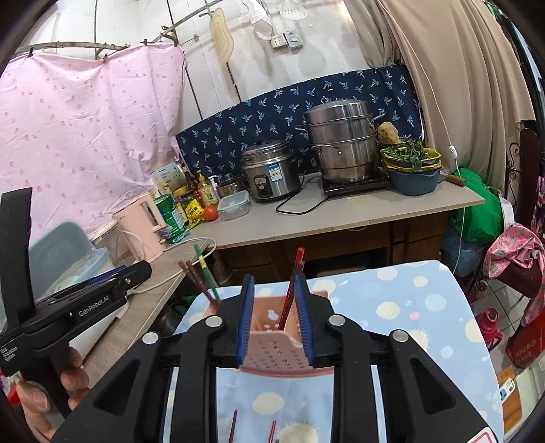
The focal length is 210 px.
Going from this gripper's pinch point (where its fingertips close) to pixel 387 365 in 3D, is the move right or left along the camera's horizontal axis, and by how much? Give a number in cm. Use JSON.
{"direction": "right", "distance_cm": 3.8}

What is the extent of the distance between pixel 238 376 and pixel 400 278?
1.290 feet

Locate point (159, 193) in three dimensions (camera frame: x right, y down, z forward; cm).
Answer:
(-66.0, -20.6, 108.1)

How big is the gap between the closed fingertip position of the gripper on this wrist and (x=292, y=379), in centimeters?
27.1

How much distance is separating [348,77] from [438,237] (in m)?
0.89

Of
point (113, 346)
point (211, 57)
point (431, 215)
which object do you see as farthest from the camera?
point (211, 57)

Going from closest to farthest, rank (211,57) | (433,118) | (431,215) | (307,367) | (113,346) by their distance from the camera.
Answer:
(307,367)
(113,346)
(431,215)
(433,118)
(211,57)

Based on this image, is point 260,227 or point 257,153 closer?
point 260,227

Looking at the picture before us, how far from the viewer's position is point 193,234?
921 mm

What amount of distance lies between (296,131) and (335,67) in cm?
48.4

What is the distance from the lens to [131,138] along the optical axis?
0.85 meters

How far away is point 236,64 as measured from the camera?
38.77 inches

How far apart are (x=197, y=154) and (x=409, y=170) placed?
118.1 cm

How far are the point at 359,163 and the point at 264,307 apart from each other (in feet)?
2.17

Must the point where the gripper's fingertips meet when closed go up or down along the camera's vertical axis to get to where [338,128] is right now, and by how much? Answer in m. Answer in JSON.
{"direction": "up", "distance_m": 0.401}

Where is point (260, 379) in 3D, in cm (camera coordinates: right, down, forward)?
(-2.3, 26.6, 30.4)

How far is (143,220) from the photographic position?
70.1 centimetres

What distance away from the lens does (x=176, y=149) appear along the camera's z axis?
1202mm

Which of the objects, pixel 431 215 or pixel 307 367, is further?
pixel 431 215

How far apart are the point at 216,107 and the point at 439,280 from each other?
1391mm

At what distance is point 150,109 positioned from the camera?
888 millimetres

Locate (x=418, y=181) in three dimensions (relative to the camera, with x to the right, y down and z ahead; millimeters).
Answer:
(501, -166, 597)

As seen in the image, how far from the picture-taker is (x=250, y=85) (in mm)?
1049

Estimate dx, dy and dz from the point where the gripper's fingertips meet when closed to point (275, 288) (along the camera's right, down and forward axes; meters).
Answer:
(0.003, 0.113, 0.385)

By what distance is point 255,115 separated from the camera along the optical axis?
1038mm

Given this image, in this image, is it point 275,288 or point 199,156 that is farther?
point 199,156

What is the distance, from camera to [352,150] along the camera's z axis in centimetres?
71.0
